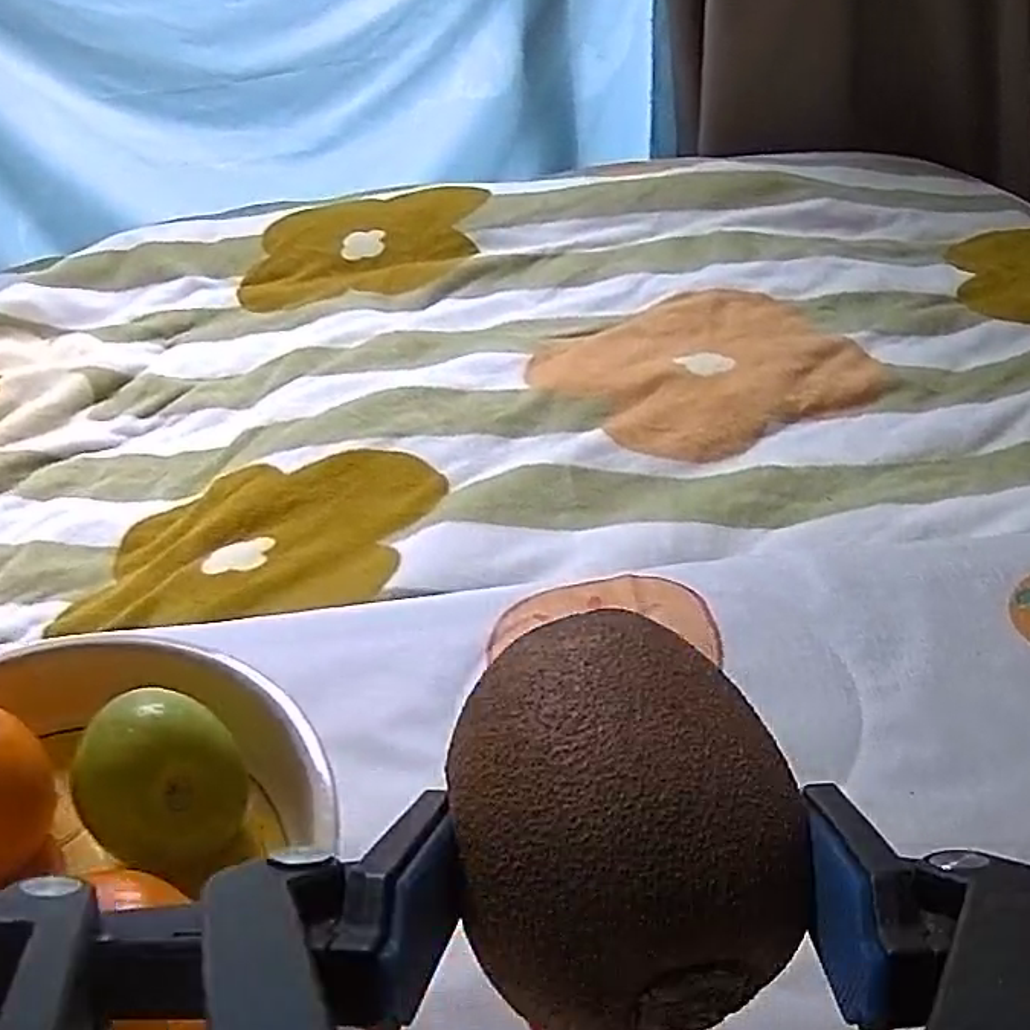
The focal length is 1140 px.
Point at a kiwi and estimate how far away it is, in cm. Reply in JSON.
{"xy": [626, 830], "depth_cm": 12.8}
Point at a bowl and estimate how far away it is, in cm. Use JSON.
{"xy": [287, 719], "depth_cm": 32.5}
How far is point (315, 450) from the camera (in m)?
0.86
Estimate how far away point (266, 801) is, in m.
0.33
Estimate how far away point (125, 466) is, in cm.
89.5
